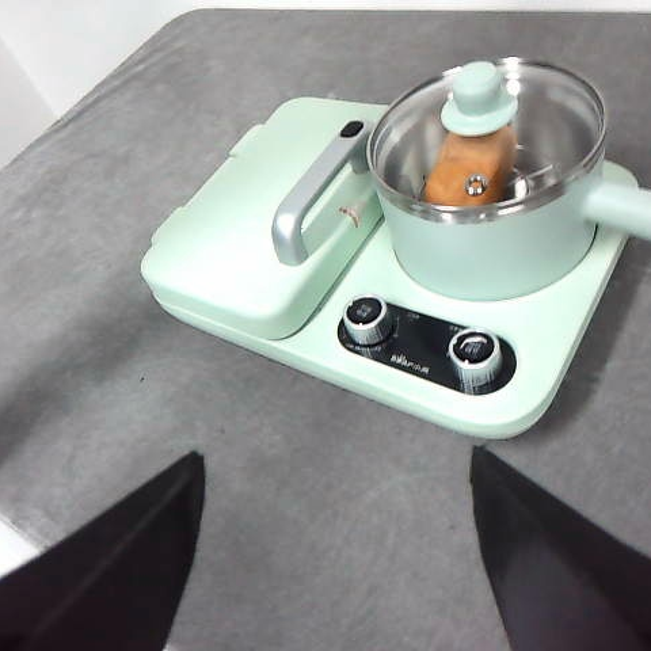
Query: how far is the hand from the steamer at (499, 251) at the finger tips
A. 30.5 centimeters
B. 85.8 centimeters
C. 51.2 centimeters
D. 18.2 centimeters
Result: A
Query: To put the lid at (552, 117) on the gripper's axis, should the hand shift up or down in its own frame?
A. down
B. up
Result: B
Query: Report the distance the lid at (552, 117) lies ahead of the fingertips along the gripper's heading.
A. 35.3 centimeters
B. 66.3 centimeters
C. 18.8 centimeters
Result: A
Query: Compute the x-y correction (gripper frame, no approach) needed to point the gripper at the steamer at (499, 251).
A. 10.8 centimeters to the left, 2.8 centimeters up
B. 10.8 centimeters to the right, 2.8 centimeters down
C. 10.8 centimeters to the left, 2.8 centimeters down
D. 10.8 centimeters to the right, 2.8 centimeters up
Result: B
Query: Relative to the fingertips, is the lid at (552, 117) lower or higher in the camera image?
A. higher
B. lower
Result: A
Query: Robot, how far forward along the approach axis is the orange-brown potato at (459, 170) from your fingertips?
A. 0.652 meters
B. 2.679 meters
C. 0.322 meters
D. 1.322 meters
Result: C
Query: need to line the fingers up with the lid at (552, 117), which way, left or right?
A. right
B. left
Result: A
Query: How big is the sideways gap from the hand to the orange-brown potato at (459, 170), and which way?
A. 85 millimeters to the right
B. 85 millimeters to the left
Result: A
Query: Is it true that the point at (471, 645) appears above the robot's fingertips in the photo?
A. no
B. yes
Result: A
